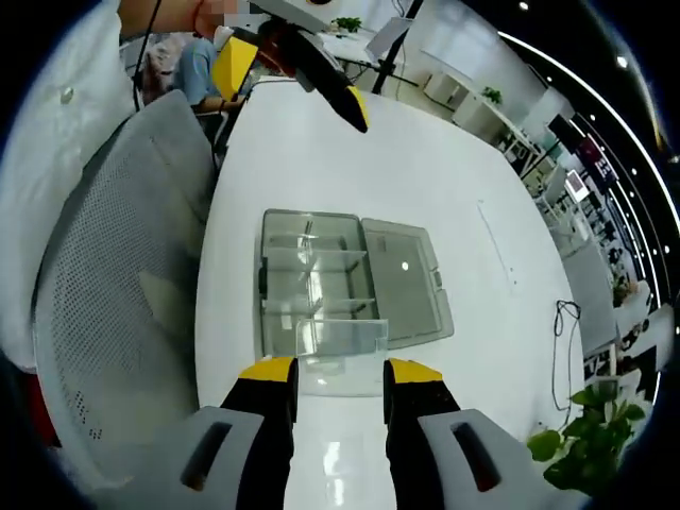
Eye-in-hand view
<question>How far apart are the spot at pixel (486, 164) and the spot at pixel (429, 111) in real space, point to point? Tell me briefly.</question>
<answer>319.4 cm</answer>
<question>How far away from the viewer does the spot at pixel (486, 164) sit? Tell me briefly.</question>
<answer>It's 67.1 cm away.</answer>
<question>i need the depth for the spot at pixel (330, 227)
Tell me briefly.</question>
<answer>I'd say 28.3 cm.</answer>
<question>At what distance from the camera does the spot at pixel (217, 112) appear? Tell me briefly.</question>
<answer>Looks like 63.4 cm.</answer>
